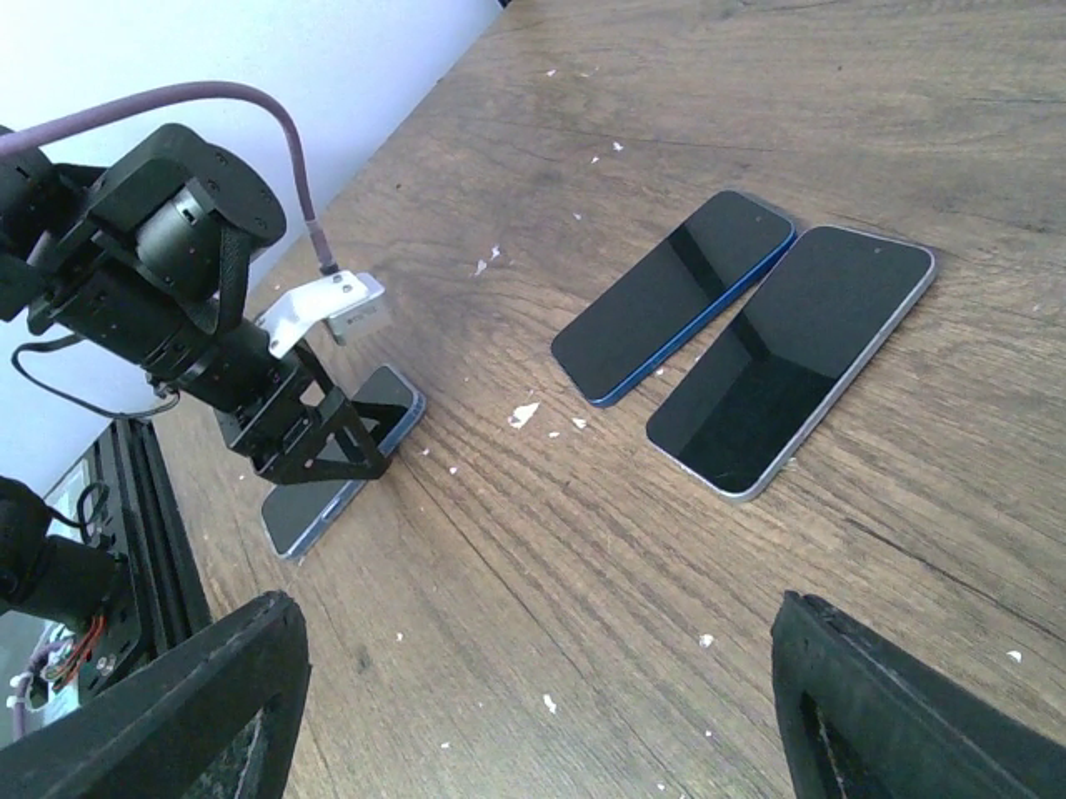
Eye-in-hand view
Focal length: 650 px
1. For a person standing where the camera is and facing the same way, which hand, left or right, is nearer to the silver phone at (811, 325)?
right
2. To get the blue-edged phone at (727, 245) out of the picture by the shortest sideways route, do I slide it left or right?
right
